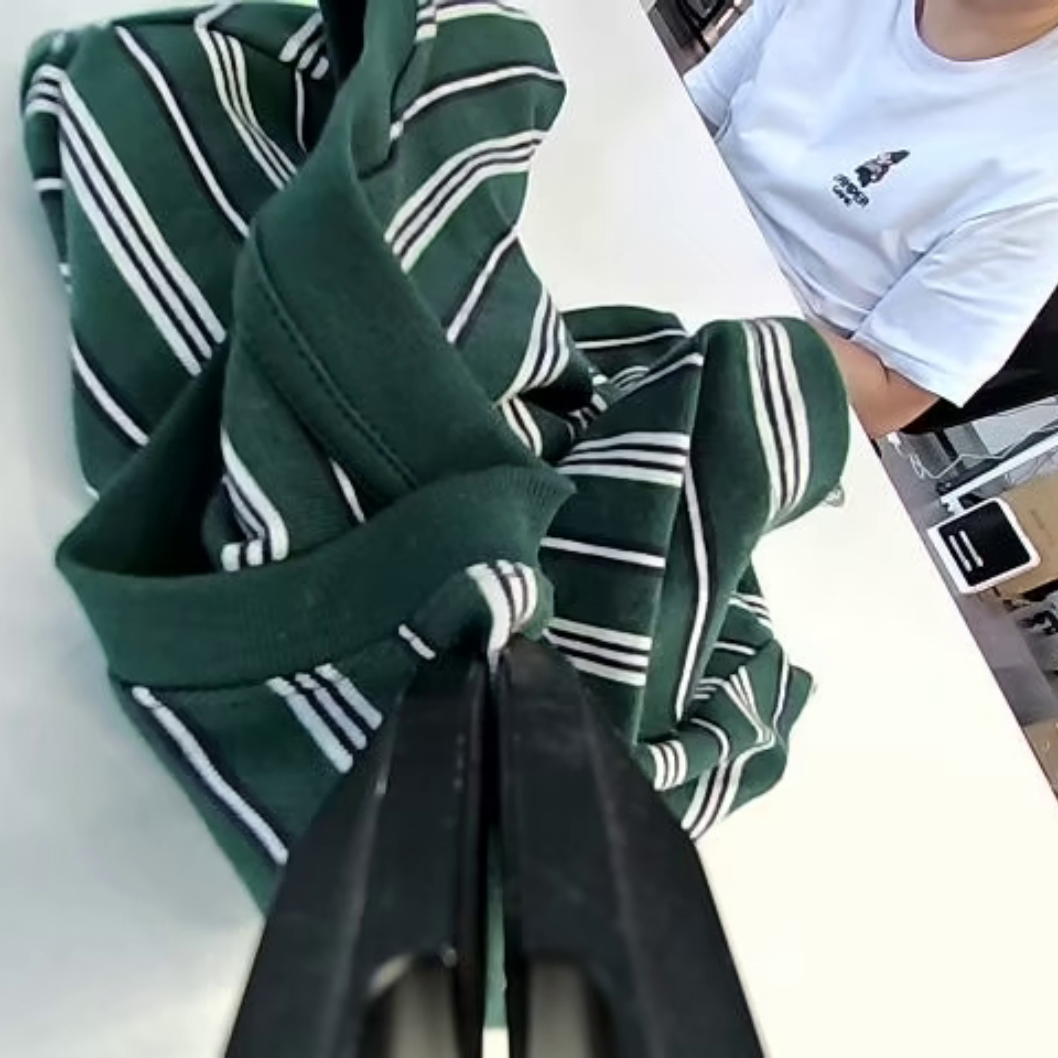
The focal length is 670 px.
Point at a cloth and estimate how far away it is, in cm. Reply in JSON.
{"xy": [362, 461], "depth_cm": 10.5}
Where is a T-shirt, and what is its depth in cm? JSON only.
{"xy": [926, 192], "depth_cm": 68.3}
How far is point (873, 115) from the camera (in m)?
0.695
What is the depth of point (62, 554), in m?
0.108
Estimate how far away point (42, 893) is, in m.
0.108
